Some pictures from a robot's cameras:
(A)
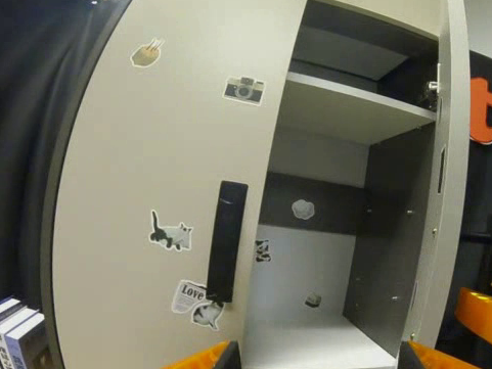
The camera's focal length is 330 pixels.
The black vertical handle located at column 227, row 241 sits 13 inches from the camera.
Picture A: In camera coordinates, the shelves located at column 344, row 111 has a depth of 20 inches.
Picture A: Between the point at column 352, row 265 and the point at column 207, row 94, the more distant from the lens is the point at column 352, row 265.
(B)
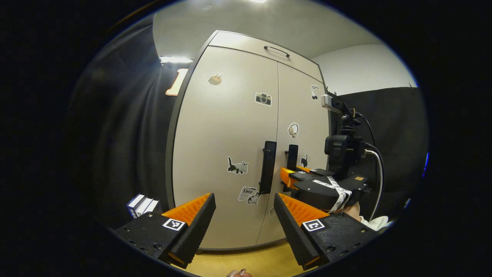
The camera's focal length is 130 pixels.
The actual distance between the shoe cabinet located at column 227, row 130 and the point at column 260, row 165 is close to 5 inches.
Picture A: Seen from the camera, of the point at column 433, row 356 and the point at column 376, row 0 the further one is the point at column 376, row 0.
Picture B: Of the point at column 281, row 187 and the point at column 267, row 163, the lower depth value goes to the point at column 267, row 163.
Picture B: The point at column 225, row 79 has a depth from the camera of 11 inches.
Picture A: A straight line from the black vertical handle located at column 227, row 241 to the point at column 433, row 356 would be 10 inches long.
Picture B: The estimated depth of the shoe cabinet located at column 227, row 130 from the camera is 11 inches.
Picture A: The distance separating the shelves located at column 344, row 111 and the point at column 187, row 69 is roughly 10 inches.
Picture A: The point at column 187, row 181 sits 15 inches from the camera.
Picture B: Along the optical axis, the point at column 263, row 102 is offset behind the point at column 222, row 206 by 2 inches.
